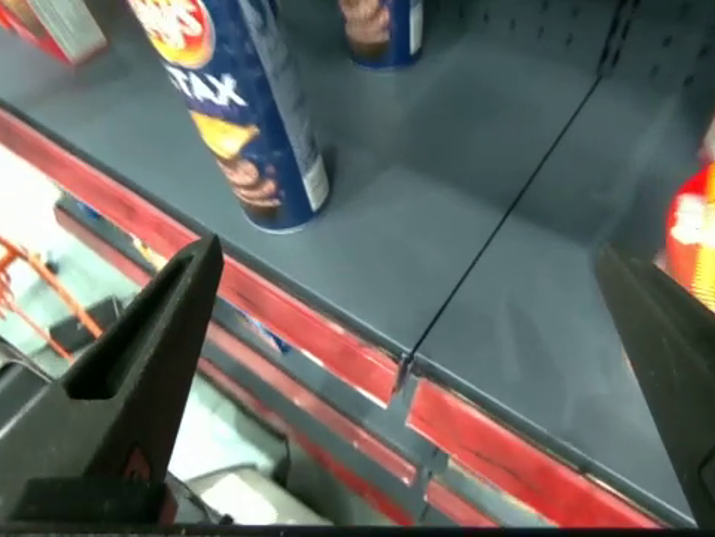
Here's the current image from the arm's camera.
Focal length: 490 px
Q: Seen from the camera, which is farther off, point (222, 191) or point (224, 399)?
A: Point (224, 399).
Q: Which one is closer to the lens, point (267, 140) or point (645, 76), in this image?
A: Point (267, 140).
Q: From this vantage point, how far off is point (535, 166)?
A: 345 mm.
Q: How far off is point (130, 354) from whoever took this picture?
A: 89 mm.
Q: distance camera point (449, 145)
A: 365 mm.
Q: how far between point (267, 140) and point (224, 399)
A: 1030 mm.
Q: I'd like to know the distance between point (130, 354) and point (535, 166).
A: 318 mm.
